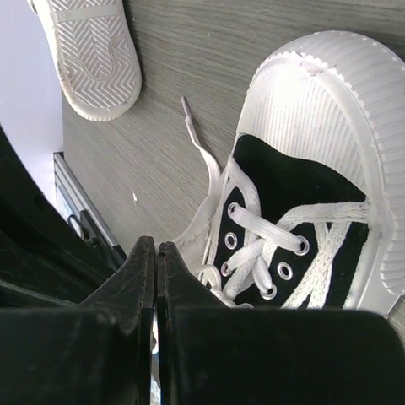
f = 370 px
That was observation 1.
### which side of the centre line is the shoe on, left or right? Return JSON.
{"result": "right"}

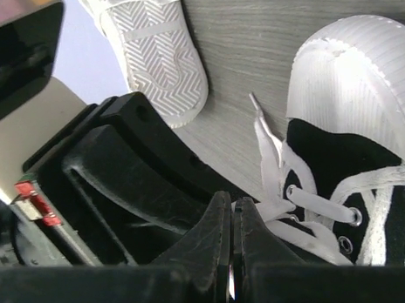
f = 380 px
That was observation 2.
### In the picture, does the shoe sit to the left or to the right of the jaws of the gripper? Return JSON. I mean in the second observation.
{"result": "right"}

